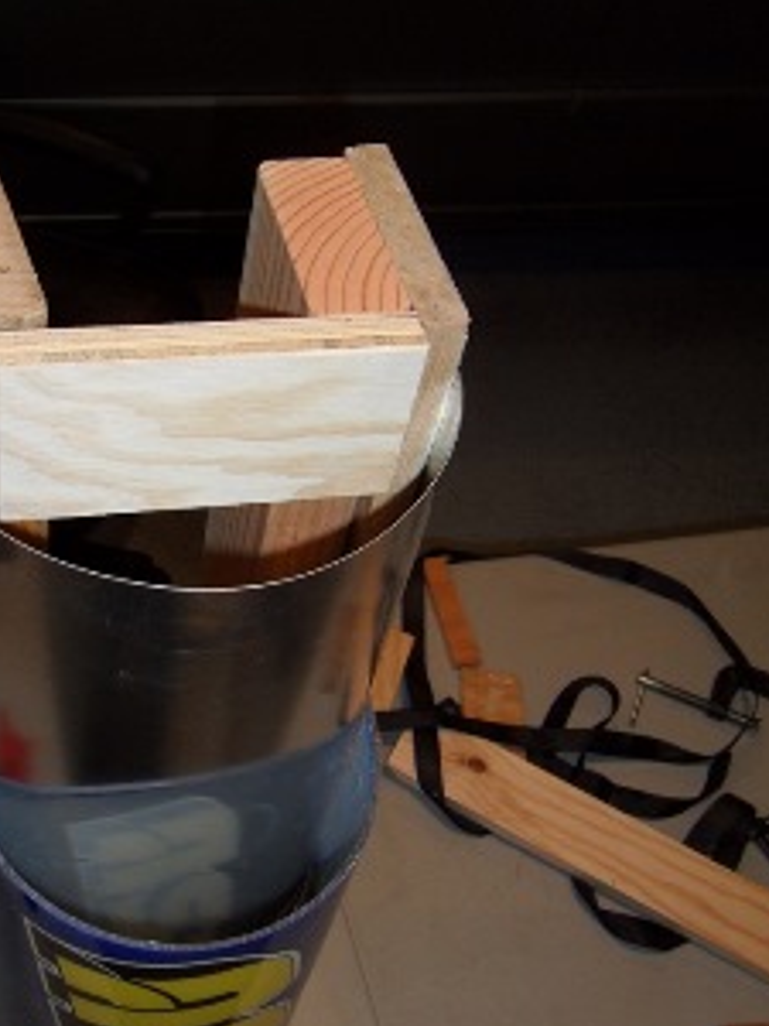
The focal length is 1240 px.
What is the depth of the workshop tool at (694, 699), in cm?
126.8
